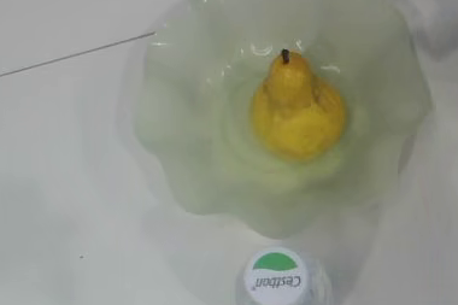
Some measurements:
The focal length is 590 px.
Query: Could you tell me the width of the pear?
Result: about 2.9 inches
Query: I'd like to know the distance between the plate at pixel [186, 147] and the pear at pixel [297, 110].
Result: about 3.8 inches
